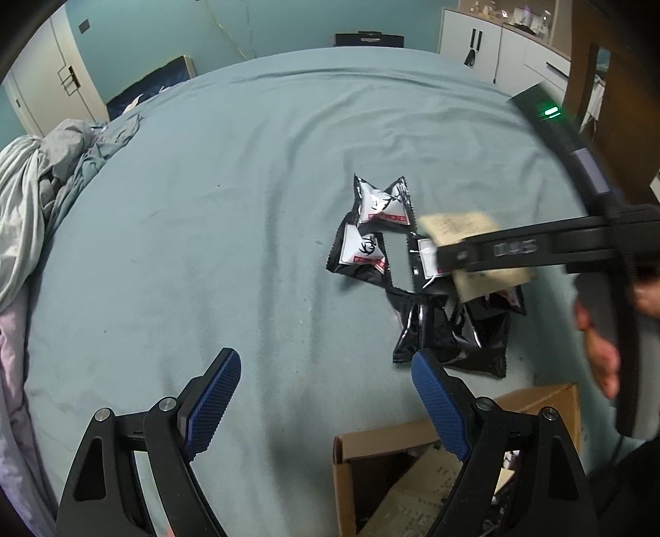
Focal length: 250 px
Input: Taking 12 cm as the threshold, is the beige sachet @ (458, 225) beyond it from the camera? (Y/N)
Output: Y
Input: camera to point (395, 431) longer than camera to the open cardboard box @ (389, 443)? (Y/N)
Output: Y
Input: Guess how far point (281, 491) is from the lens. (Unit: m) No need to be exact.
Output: 0.15 m
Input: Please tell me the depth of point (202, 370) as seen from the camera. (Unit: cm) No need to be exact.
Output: 19 cm
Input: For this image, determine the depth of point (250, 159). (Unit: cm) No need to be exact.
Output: 30 cm
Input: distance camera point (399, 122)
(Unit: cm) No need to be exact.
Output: 32 cm
